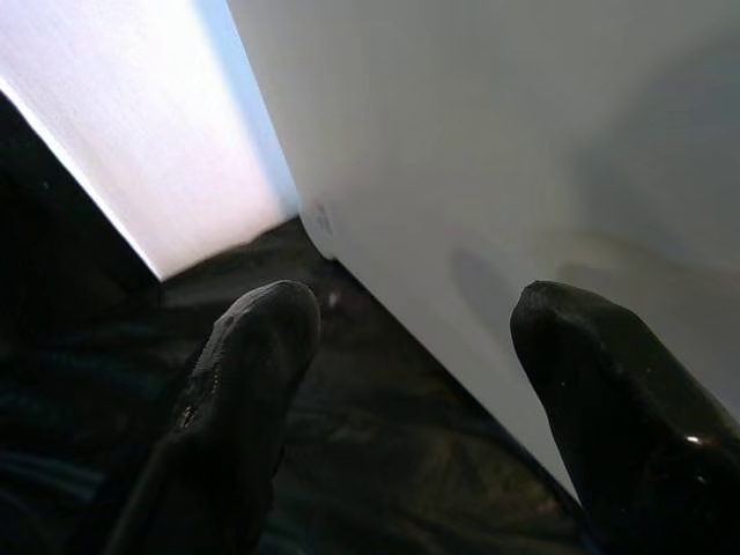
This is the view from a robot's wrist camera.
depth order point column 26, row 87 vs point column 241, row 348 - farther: point column 26, row 87
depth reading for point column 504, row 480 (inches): 10.1
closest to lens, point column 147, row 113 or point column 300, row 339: point column 300, row 339
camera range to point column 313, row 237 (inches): 16.8
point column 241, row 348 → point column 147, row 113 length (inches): 13.5
